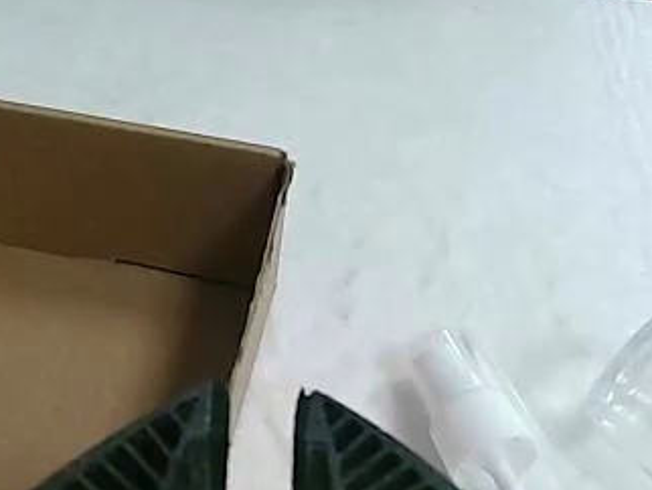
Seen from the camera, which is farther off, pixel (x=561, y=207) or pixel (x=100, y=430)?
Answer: pixel (x=561, y=207)
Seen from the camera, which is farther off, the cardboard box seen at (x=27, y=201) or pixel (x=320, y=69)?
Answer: pixel (x=320, y=69)
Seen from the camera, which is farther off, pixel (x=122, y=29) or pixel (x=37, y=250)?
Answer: pixel (x=122, y=29)
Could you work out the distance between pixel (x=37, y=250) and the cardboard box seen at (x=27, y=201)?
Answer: 0.8 inches
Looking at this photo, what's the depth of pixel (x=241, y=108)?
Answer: 14.1 inches
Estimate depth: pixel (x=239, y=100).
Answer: 14.2 inches
